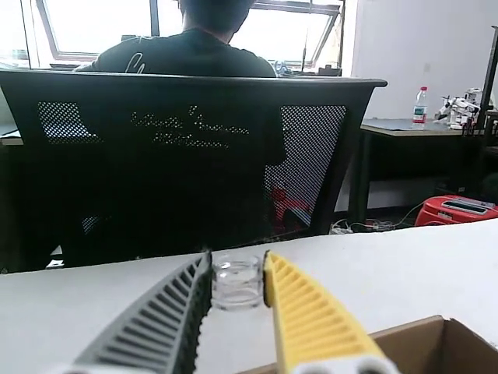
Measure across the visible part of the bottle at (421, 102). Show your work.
Actual span ~ 17.7 cm
Endpoints: (419, 123), (423, 86)
Apparent span = sqrt((423 - 419)**2 + (123 - 86)**2) = 37 px
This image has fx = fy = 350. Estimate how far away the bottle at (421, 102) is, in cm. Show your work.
Distance from the camera = focal length * actual span / apparent span = 350 * 17.7 / 37 = 167.4 cm
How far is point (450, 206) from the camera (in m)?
1.437
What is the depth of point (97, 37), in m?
1.747
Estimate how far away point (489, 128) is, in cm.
162.6
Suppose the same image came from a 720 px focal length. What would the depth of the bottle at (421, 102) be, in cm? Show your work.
Distance from the camera = focal length * actual span / apparent span = 720 * 17.7 / 37 = 344.4 cm
